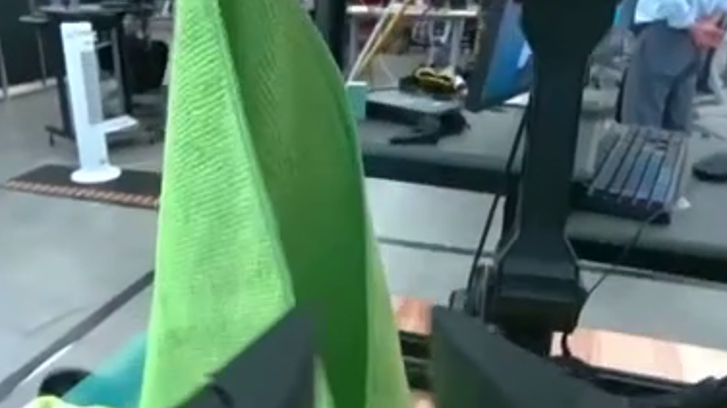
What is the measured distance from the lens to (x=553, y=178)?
533 mm

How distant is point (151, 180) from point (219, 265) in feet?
12.760

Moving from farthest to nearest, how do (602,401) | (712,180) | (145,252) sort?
(145,252)
(712,180)
(602,401)

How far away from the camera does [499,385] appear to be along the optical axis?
0.075 m

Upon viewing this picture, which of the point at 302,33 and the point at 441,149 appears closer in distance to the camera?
the point at 302,33

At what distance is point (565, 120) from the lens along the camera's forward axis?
20.48 inches

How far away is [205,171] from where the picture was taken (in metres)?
0.145

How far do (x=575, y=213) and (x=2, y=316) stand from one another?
2.335 m

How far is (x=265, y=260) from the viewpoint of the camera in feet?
0.447

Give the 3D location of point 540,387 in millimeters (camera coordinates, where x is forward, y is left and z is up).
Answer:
(75, -21, -22)

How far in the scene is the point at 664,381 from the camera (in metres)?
0.627

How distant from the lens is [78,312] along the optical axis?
2434 millimetres

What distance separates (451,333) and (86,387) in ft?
1.769

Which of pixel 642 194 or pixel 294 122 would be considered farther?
pixel 642 194

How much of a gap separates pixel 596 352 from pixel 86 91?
3.794m

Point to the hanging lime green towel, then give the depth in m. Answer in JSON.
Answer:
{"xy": [256, 198], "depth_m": 0.139}

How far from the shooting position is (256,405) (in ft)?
0.222

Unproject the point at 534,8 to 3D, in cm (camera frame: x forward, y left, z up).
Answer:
(49.7, -13.1, 15.0)
